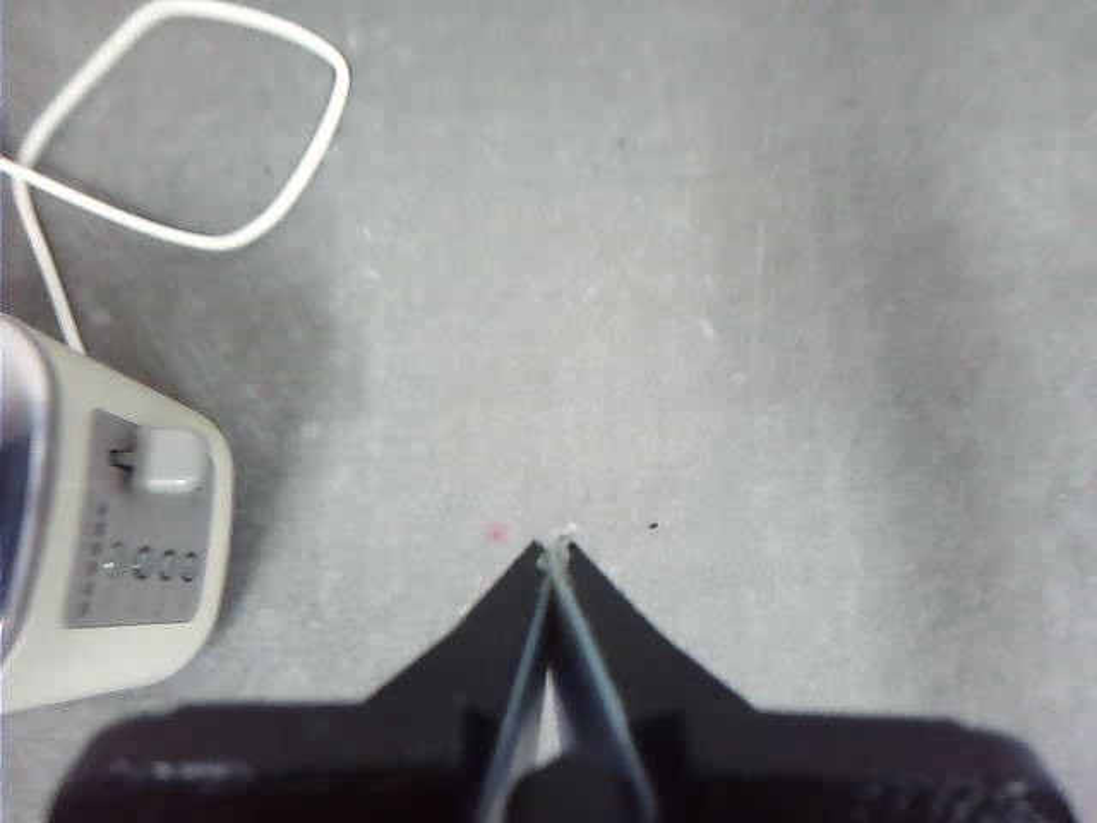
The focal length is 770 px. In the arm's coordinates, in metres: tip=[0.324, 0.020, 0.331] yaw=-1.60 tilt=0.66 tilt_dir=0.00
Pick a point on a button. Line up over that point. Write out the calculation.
Button: at (167, 458)
Going straight down, the gripper lands at: (570, 627)
Error right in the image ≈ -0.163 m
Error up in the image ≈ 0.063 m
Image right, in the arm's axes = (cos(yaw), sin(yaw)) = (cos(-1.60), sin(-1.60)) = (-0.029, -1.000)
Image up, in the arm's axes = (-sin(yaw), cos(yaw)) = (1.000, -0.029)
Move = error right · image right + error up · image up = -0.163 · (-0.029, -1.000) + 0.063 · (1.000, -0.029) = (0.068, 0.161) m
Target = tip + move = (0.324, 0.020) + (0.068, 0.161) = (0.392, 0.181) m
Length of the move = √(0.068² + 0.161²) = 0.175 m
Lined up before the move (within 0.02 m)? 0.175 ≥ 0.02, so no
